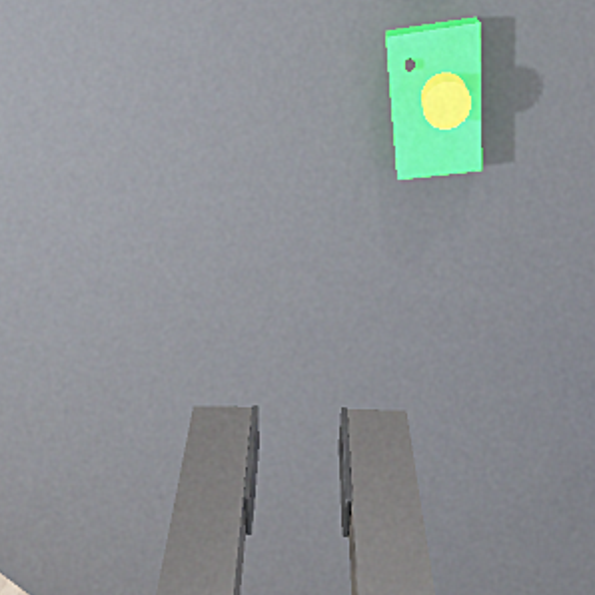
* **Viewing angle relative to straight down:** 31 degrees
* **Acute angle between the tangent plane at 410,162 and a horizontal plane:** 0 degrees
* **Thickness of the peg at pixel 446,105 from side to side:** 2.9 centimetres
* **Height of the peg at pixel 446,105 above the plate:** 2.5 centimetres
